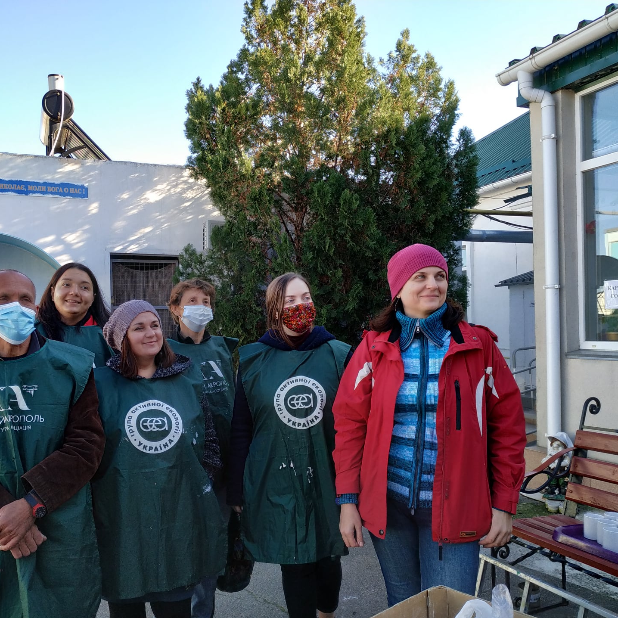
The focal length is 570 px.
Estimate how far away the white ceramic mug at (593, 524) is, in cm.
285.7
